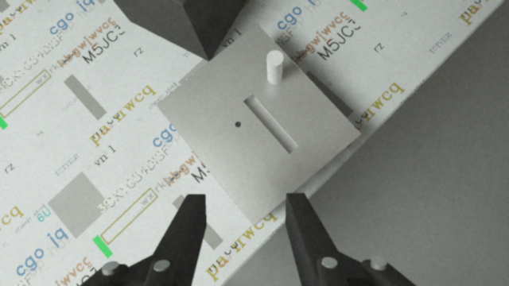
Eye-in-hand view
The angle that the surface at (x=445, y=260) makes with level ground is 0 deg.
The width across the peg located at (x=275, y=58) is 0.011 metres.
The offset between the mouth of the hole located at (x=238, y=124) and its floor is 0.008 metres.
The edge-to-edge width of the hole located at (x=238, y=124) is 0.005 metres.
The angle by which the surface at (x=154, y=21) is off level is 90 deg.
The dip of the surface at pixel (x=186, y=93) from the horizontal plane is 0 deg.
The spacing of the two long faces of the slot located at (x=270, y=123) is 0.009 metres.
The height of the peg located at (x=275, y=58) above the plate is 0.034 metres.
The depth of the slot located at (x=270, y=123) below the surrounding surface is 0.007 metres.
